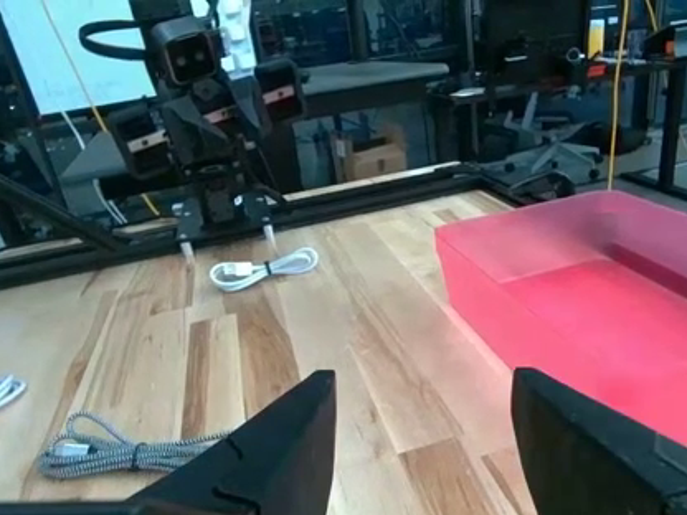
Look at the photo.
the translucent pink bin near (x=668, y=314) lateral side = right
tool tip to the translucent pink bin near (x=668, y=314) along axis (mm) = 303
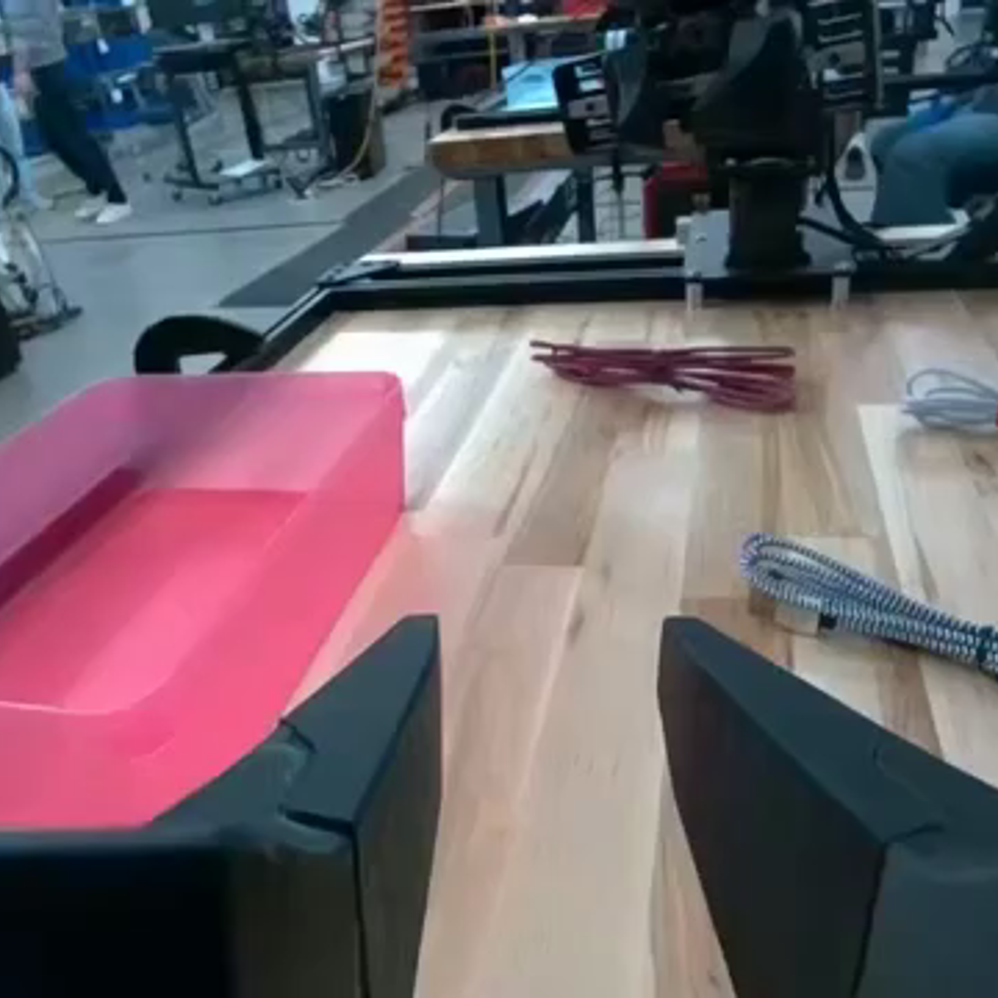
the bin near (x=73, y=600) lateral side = left
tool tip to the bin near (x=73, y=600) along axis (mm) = 281
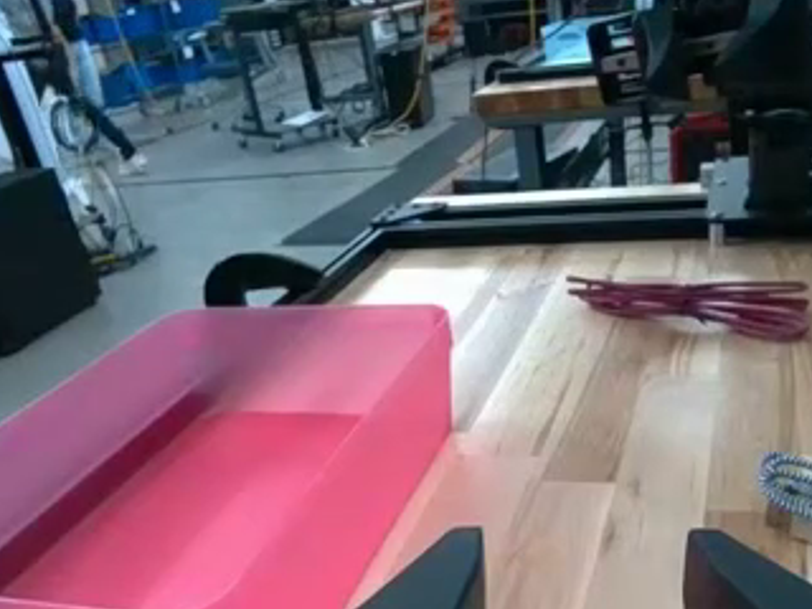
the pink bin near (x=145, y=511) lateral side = left
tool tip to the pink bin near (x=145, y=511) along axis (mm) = 283
